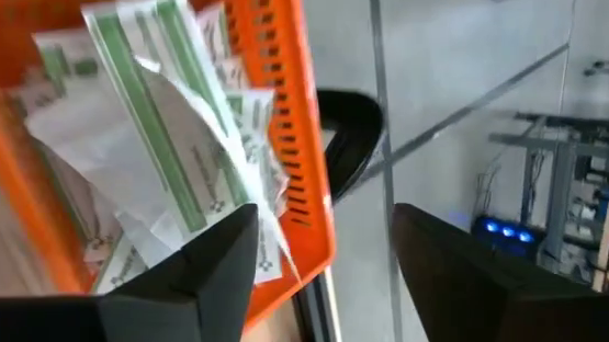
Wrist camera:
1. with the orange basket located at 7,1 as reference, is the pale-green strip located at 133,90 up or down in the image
down
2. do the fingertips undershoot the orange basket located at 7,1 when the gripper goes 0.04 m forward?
No
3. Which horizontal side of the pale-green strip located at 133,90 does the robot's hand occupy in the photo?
right
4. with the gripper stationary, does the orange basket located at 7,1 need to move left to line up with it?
No
